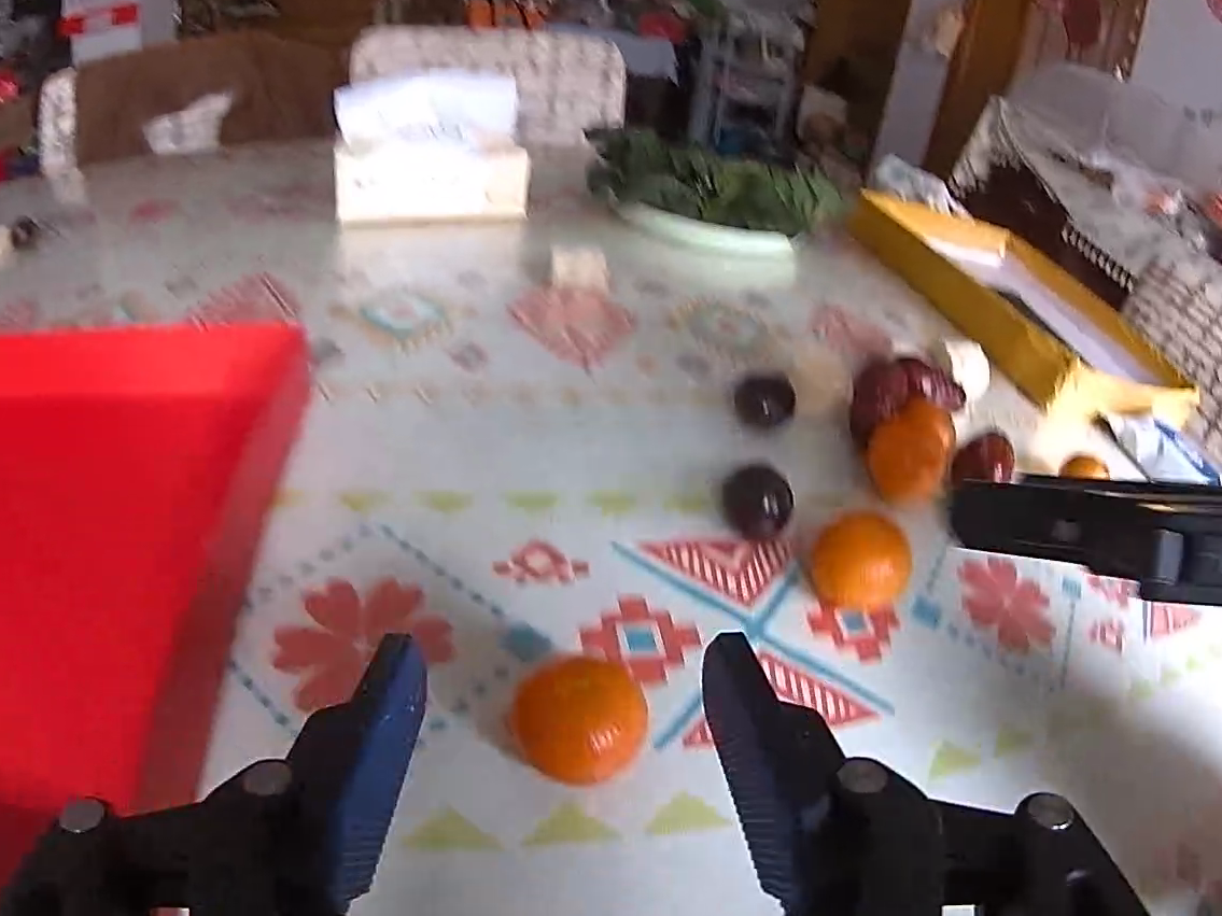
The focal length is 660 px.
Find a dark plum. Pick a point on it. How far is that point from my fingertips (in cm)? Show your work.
Where the fingertips would meet: pixel (564, 647), depth ≈ 13.1 cm
Dark plum: pixel (758, 499), depth ≈ 22.8 cm
Ahead = object depth - fingertip depth = 22.8 - 13.1 = 9.7 cm
Right of the fingertips ≈ 6.9 cm
Down from the fingertips ≈ -2.6 cm
Distance = √(ahead² + right² + down²) = √(9.7² + 6.9² + (-2.6)²) = 12.2 cm
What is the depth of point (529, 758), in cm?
15.4
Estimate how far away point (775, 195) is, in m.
0.45
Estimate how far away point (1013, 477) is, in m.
0.30
